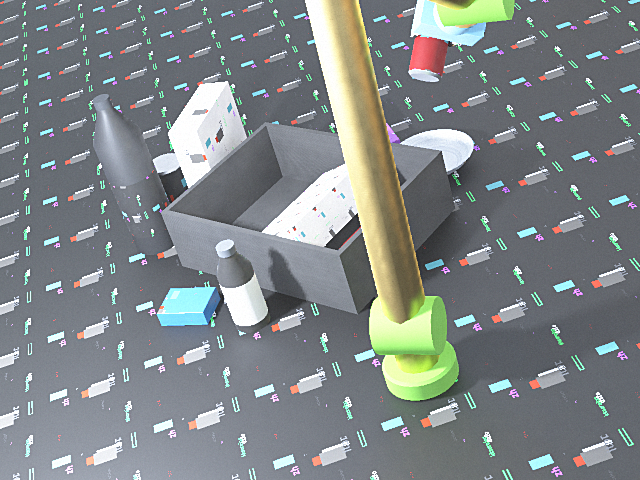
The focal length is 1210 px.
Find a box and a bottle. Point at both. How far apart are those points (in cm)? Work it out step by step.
Box: pixel (188, 306), depth ~ 202.3 cm
Bottle: pixel (131, 177), depth ~ 213.8 cm
Offset in the image plane ~ 24.9 cm
Depth offset = 213.8 - 202.3 = 11.5 cm
Distance = sqrt(offset in the image plane**2 + depth offset**2) = sqrt(24.9**2 + 11.5**2) = 27.4 cm
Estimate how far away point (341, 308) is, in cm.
195.1
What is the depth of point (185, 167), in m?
2.210
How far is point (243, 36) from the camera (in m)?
2.922
